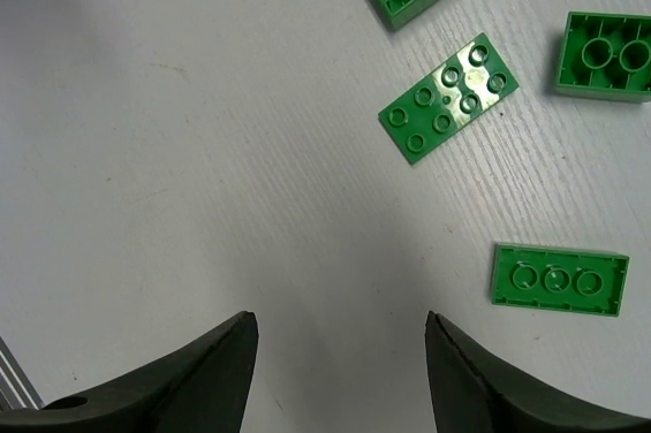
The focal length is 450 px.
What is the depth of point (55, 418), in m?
0.062
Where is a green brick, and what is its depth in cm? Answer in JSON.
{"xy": [617, 55], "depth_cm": 19.8}
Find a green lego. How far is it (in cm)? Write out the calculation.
Pixel: (472, 81)
Endpoints: (393, 138), (501, 59)
Size in pixels = sqrt((501 - 393)**2 + (138 - 59)**2) = 134 px
Real size ~ 6.4 cm
Depth = focal length * real size / size in pixels = 450 * 6.4 / 134 = 21.5 cm
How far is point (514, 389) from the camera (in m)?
0.085
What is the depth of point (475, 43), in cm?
21.6
